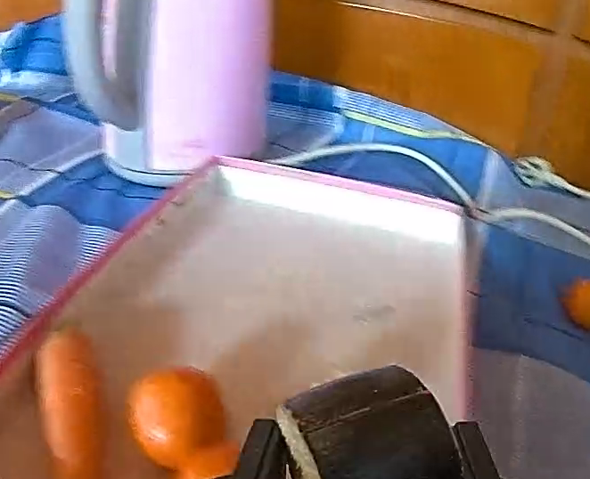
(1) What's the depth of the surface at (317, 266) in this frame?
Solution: Maybe 34.1 cm.
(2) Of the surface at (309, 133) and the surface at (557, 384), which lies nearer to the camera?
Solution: Closer: the surface at (557, 384)
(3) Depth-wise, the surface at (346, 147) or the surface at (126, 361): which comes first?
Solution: It looks like the surface at (126, 361) is nearer.
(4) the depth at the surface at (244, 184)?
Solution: Maybe 40.9 cm.
